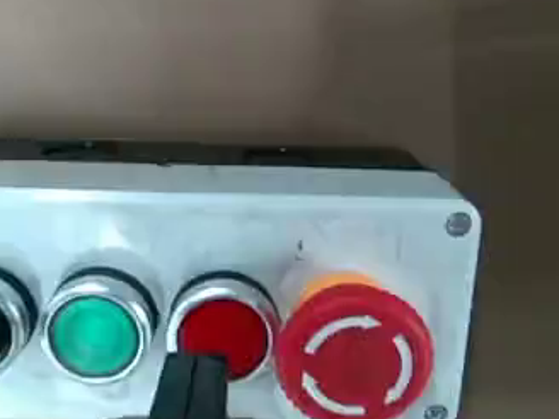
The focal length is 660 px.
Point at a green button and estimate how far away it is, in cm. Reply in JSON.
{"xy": [92, 334], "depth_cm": 17.0}
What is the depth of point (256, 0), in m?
0.227
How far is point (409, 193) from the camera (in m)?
0.182
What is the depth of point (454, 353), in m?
0.183
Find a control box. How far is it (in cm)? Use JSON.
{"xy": [33, 275], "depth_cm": 17.9}
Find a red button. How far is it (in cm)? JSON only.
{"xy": [355, 344], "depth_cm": 16.0}
